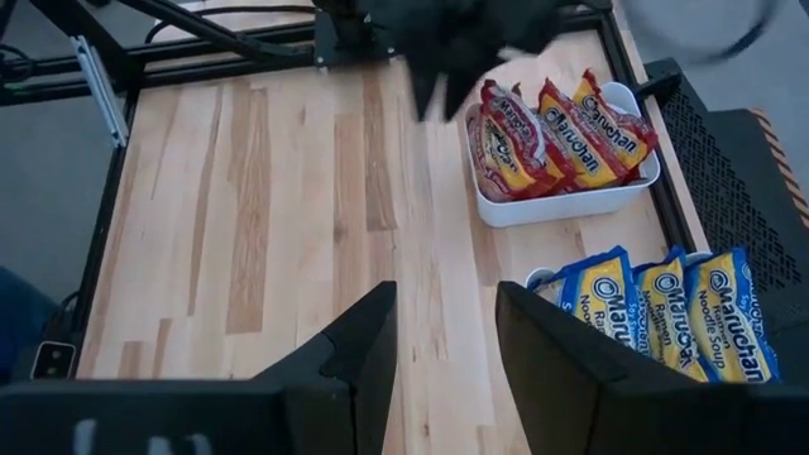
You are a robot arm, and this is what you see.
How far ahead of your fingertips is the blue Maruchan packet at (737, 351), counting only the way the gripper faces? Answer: 19.2 centimeters
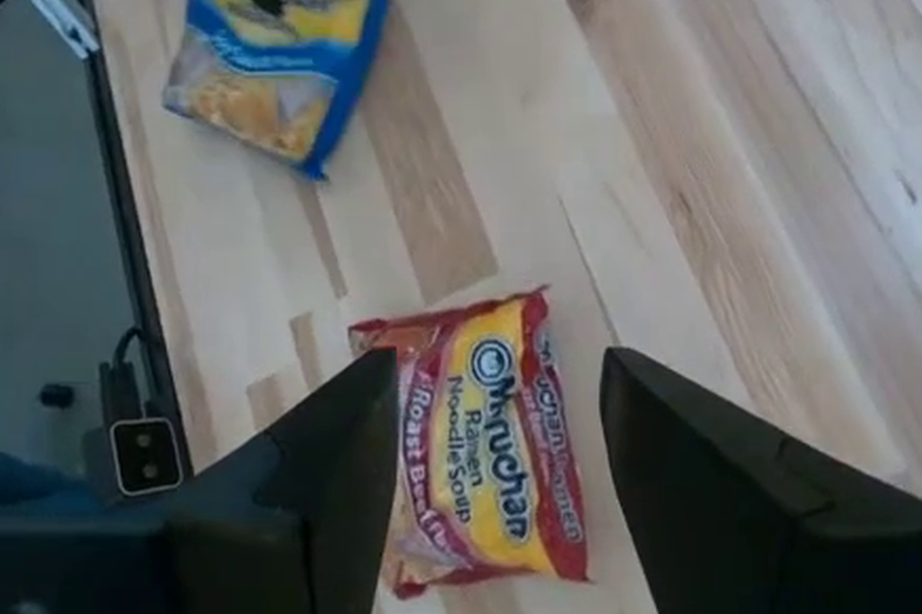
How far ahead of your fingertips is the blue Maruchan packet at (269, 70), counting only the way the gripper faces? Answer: 32.9 centimeters
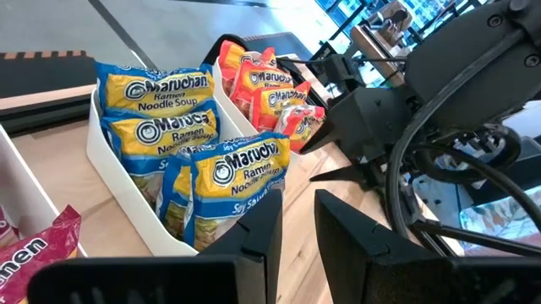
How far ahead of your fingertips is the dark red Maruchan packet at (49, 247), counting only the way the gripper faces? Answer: 2.2 centimeters
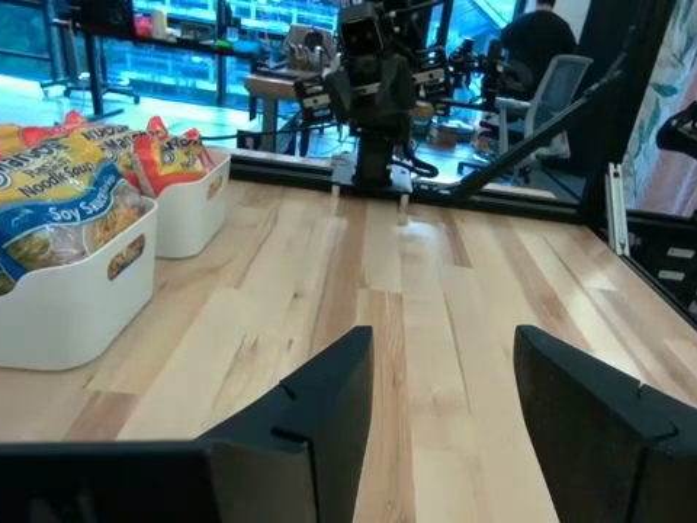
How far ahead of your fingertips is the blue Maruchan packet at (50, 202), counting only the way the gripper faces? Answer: 19.6 centimeters
